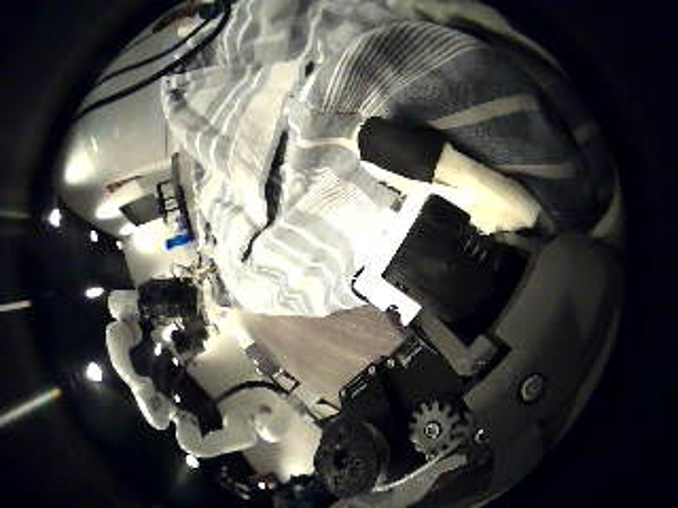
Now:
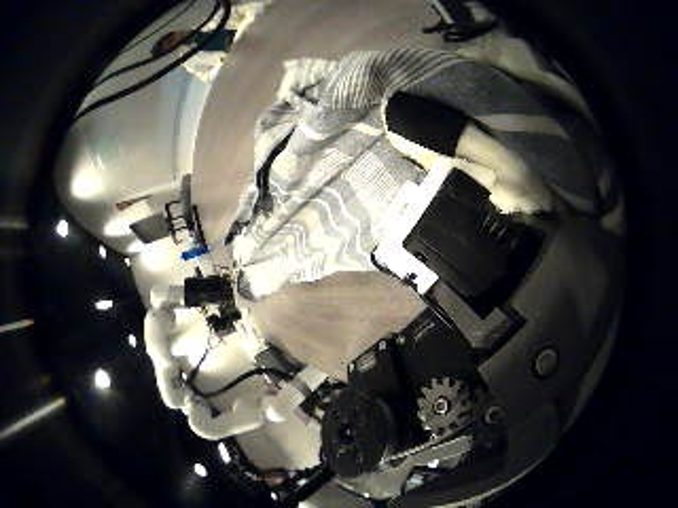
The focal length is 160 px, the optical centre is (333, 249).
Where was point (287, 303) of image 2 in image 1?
[283, 333]
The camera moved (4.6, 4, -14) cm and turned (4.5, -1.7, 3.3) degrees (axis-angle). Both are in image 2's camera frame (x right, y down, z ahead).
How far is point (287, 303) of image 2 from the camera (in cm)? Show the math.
Same point in image 1: (283, 333)
Lens distortion: too large to triangulate
Depth ~ 39.8 cm
